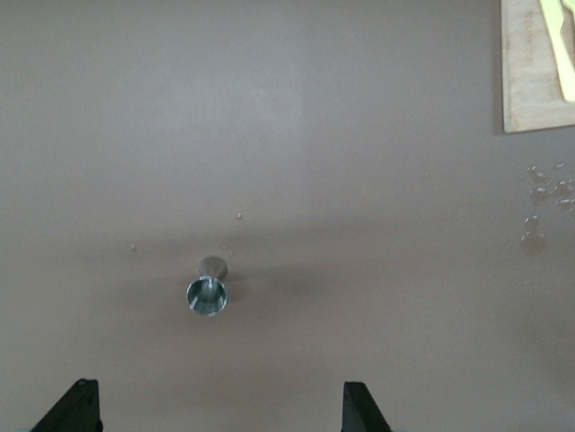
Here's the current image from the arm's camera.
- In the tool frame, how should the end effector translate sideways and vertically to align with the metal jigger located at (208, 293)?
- Left 47 millimeters and down 61 millimeters.
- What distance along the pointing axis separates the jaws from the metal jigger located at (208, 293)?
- Approx. 414 millimeters.
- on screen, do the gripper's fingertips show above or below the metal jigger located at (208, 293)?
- Below.
